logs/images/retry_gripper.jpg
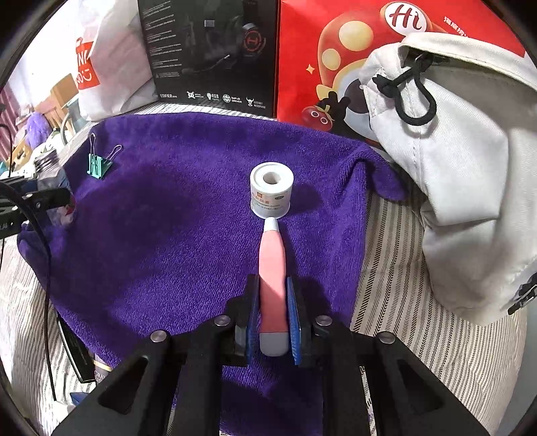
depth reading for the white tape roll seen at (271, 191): 12.7 cm
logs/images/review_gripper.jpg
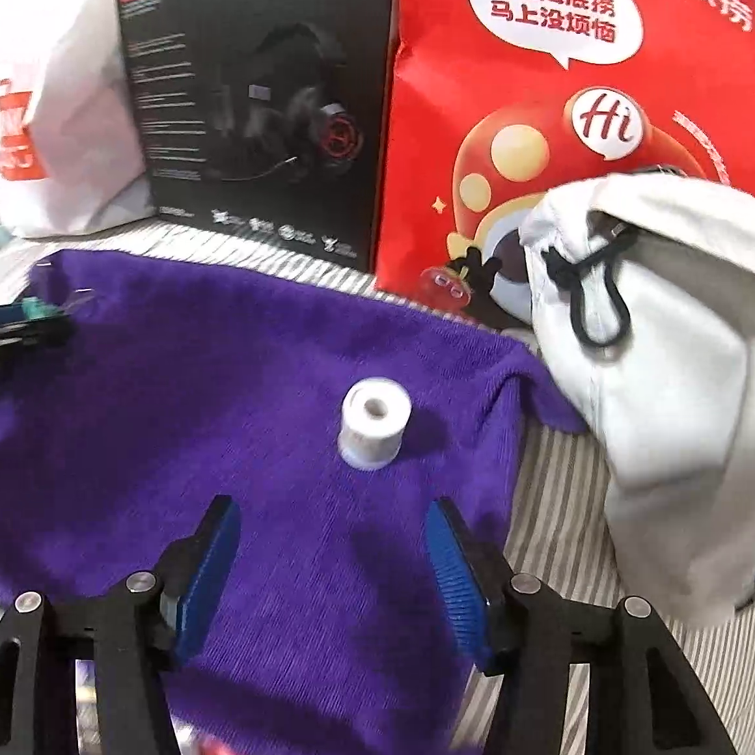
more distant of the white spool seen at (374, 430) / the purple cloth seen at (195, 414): the purple cloth
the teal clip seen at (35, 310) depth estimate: 20.3 cm
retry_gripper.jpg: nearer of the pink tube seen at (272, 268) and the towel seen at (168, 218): the pink tube
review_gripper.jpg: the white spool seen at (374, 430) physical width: 2.7 cm
